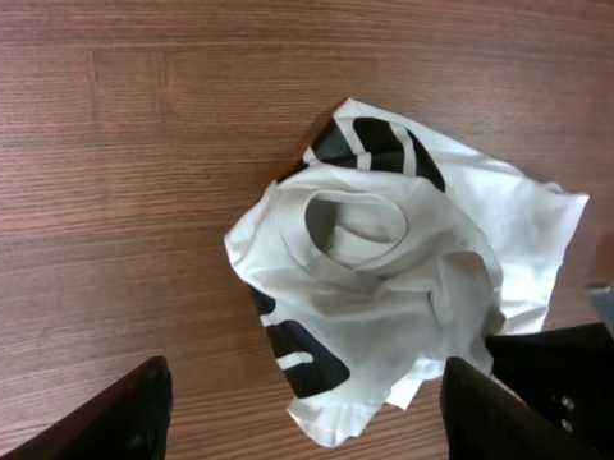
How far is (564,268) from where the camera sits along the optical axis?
1.200 feet

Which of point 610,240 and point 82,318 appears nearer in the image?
point 82,318

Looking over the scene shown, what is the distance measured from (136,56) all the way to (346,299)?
0.177 meters

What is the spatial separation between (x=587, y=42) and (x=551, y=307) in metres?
0.223

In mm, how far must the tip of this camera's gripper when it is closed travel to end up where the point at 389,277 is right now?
148

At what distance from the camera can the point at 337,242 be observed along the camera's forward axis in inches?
9.49

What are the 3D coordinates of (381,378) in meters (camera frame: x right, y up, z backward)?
(0.042, -0.083, -0.229)

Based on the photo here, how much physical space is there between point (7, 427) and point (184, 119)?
218 mm

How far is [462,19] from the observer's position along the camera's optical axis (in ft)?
0.922

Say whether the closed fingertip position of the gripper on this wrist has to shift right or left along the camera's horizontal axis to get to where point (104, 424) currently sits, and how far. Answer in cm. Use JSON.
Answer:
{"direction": "left", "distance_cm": 3.2}

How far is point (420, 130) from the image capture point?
289 mm

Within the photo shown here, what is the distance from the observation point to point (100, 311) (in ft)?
0.838

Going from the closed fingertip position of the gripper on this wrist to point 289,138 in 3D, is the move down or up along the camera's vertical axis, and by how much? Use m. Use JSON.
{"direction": "up", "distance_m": 0.092}

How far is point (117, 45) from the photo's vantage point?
0.740 ft

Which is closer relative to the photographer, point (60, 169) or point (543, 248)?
point (60, 169)

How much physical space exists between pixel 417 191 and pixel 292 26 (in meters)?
0.124

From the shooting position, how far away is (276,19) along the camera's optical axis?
24.6 cm

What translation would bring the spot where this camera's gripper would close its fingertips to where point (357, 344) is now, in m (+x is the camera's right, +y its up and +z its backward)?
(0.028, -0.028, -0.130)

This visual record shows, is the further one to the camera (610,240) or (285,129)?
(610,240)

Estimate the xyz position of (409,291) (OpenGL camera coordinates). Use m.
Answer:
(0.057, -0.034, -0.229)

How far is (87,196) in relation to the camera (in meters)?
0.238

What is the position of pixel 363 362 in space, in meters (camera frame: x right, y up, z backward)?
(0.031, -0.072, -0.226)

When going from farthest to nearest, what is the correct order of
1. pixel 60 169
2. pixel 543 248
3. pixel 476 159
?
pixel 543 248 > pixel 476 159 > pixel 60 169

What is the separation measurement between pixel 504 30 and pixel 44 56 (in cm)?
29.3

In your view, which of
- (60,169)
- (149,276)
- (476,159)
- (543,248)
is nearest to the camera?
(60,169)

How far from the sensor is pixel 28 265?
237 mm

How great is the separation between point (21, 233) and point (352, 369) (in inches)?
7.88
